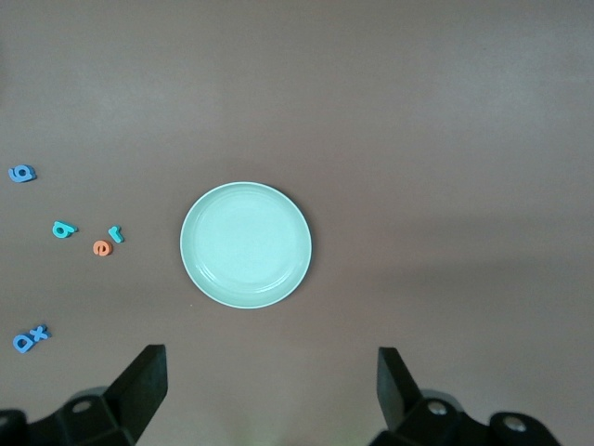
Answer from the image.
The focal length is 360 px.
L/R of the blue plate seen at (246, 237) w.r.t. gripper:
Left.
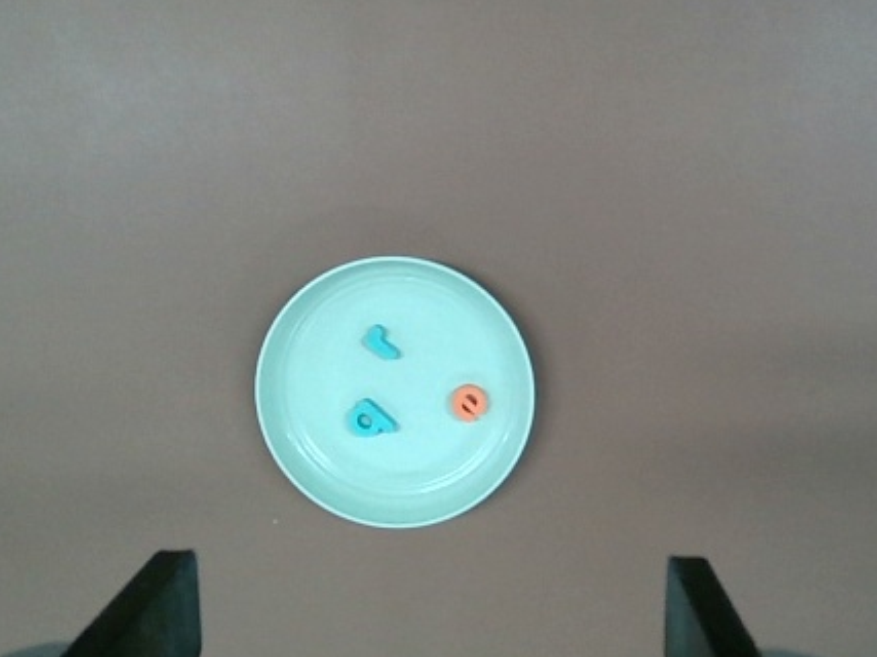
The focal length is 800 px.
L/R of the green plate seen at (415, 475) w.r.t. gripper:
Left.
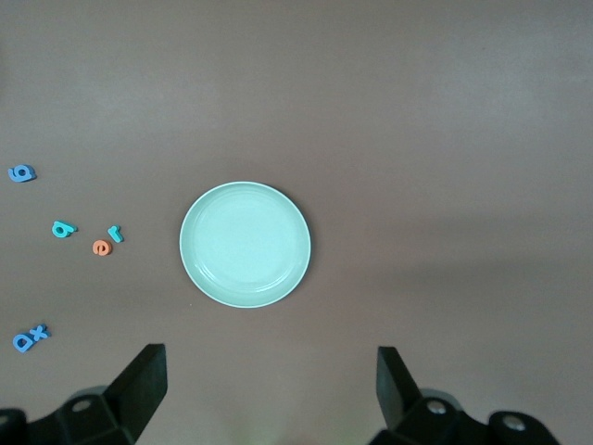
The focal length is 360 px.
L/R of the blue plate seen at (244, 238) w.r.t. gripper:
Left.
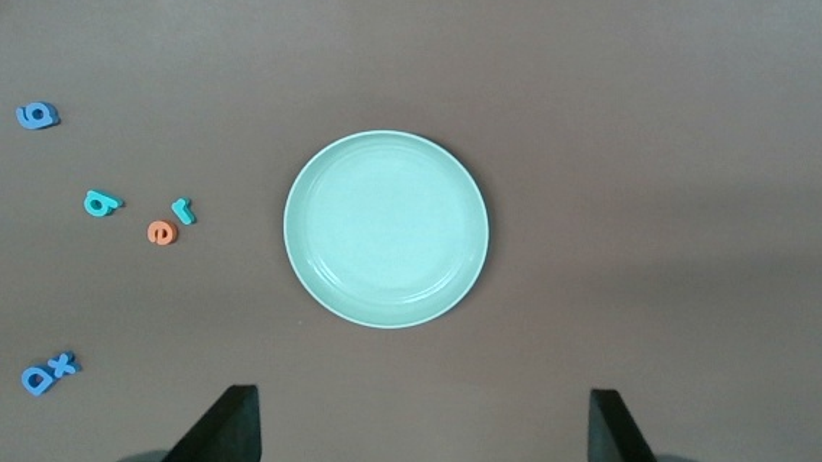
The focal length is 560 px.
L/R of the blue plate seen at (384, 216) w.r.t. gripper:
Left.
